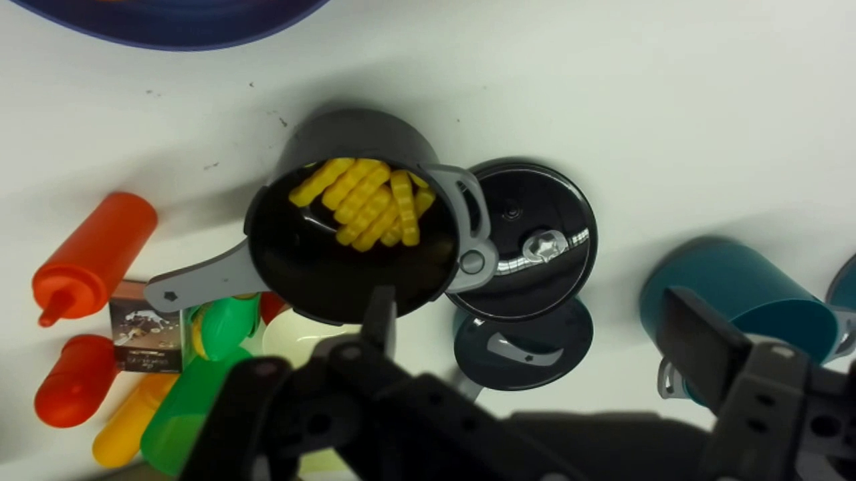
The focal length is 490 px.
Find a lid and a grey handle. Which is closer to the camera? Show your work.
Lid: at (542, 218), depth: about 34.9 cm
Grey handle: at (221, 278), depth: about 28.1 cm
Compare the depths: 28.1 < 34.9
Closer to the camera: grey handle
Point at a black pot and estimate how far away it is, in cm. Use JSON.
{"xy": [289, 261], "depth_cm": 31.5}
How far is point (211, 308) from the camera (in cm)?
33.8
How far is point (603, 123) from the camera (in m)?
0.34
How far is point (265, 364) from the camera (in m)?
0.11
